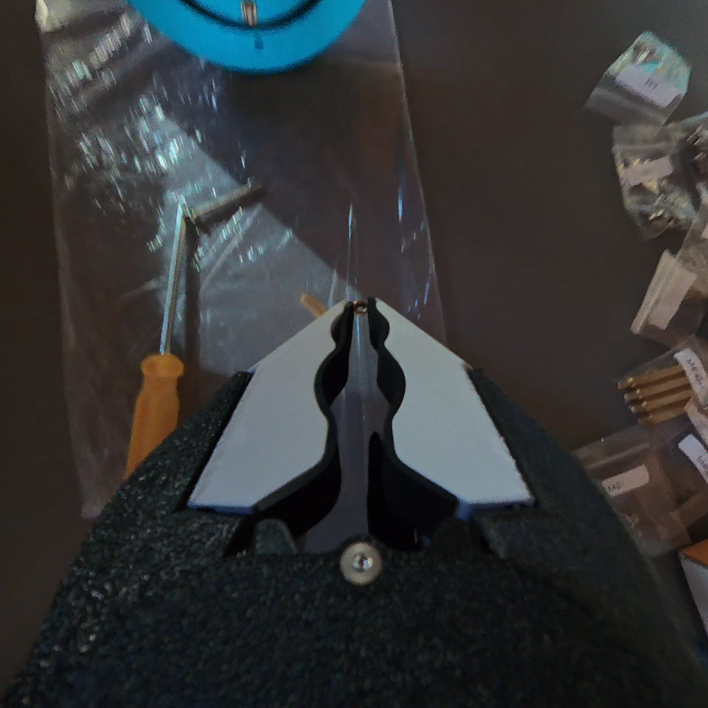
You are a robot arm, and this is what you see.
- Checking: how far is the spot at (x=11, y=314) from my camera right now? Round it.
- Roughly 17 centimeters.
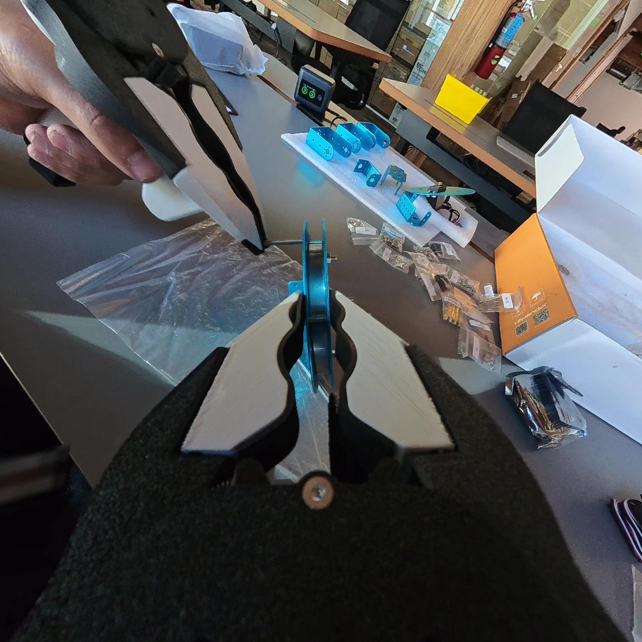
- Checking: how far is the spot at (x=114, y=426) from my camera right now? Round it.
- Roughly 16 centimeters.
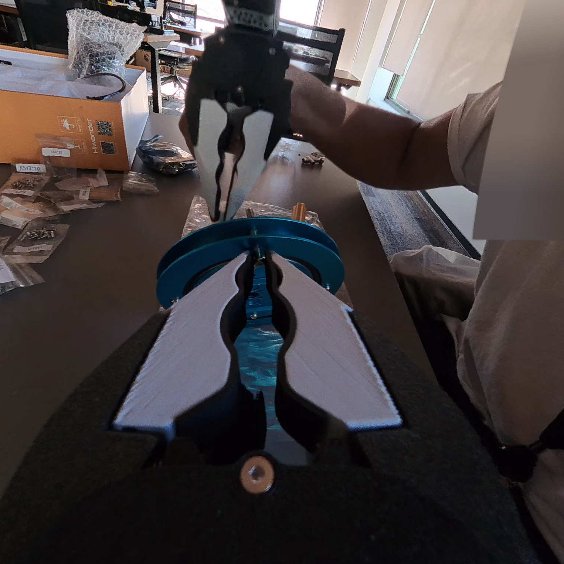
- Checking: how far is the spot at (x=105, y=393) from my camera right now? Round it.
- Roughly 7 centimeters.
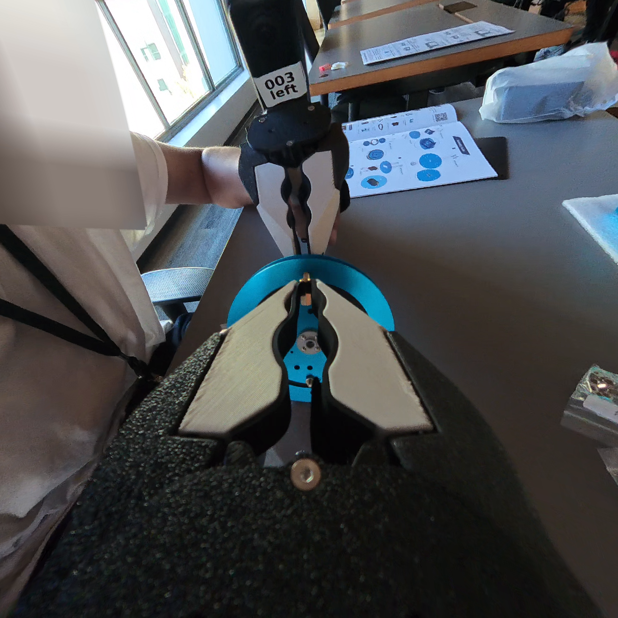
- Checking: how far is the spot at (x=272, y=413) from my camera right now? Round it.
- Roughly 7 centimeters.
